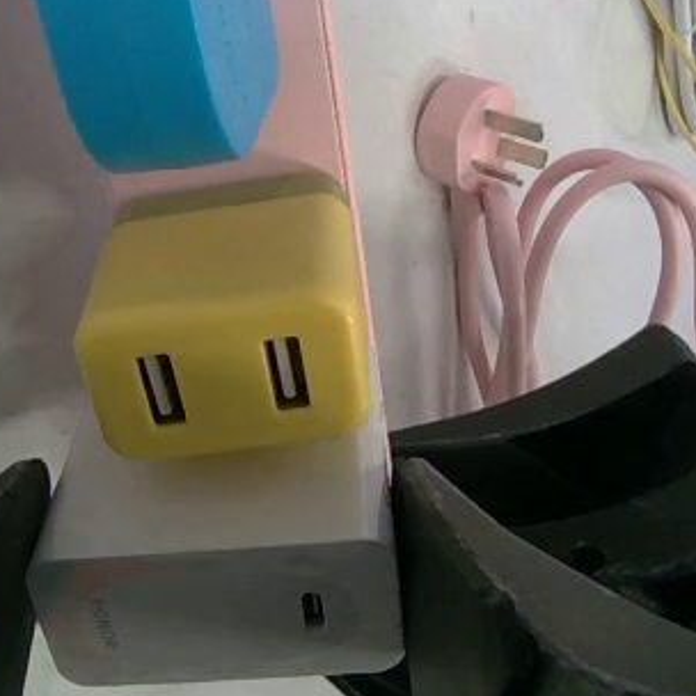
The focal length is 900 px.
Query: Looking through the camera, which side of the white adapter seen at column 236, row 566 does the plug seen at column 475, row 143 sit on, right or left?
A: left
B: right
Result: B
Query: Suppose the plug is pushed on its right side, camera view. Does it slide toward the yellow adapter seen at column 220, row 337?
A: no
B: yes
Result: B
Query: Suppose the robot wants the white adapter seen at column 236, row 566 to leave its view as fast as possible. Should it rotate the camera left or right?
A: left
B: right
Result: B
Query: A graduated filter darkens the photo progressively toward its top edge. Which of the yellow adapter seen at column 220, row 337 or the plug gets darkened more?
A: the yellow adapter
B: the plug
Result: B
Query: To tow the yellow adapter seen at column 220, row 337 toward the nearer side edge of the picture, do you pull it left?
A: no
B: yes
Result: B
